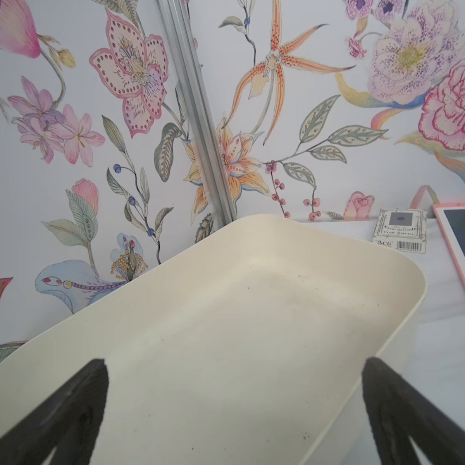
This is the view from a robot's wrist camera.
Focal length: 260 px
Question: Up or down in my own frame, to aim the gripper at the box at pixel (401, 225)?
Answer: down

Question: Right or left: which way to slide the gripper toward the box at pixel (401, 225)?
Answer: right

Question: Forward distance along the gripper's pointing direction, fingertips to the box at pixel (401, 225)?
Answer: 11.2 inches

